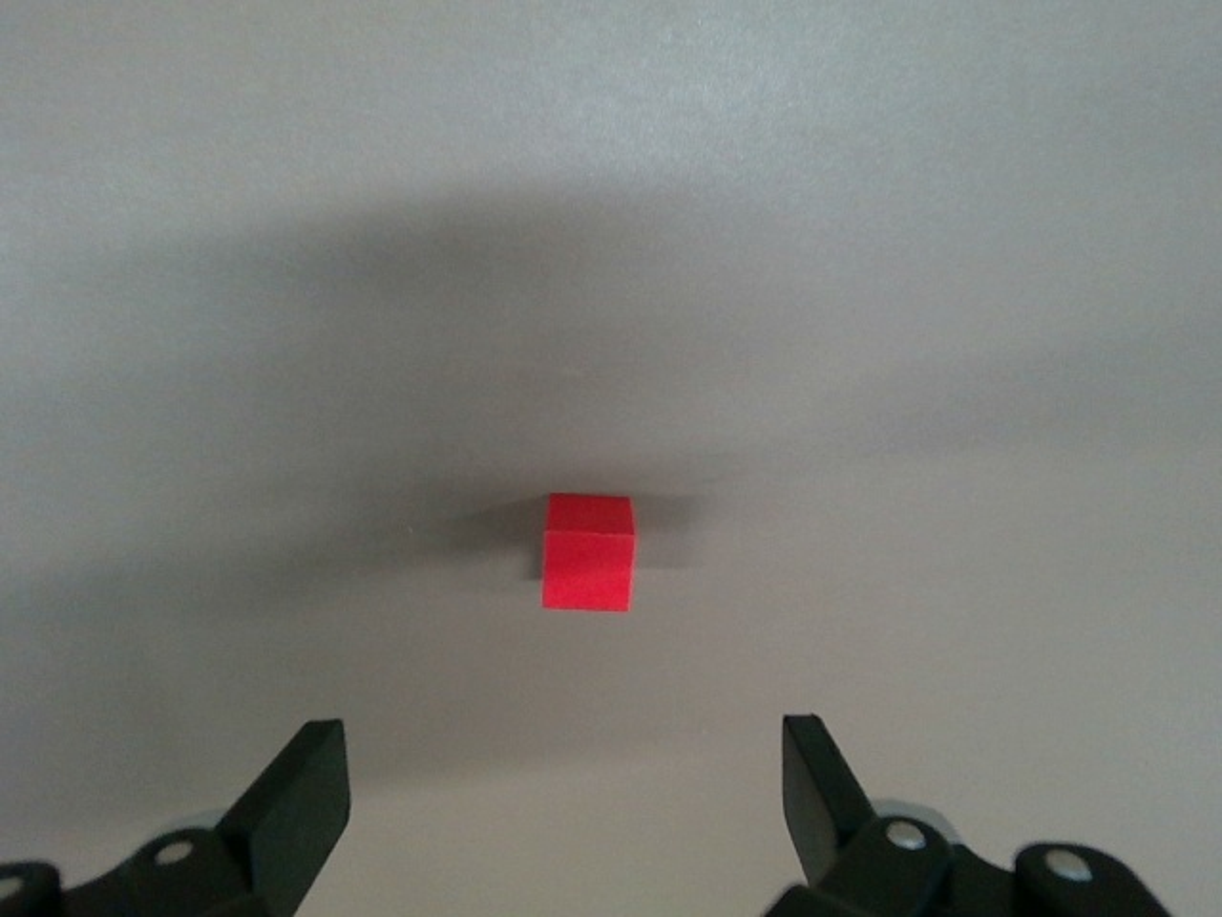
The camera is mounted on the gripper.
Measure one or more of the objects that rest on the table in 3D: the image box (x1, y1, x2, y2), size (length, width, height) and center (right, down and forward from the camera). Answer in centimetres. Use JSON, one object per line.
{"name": "red cube", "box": [542, 493, 636, 611], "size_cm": [3.8, 3.4, 3.4], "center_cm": [-0.9, 3.5, 30.0]}

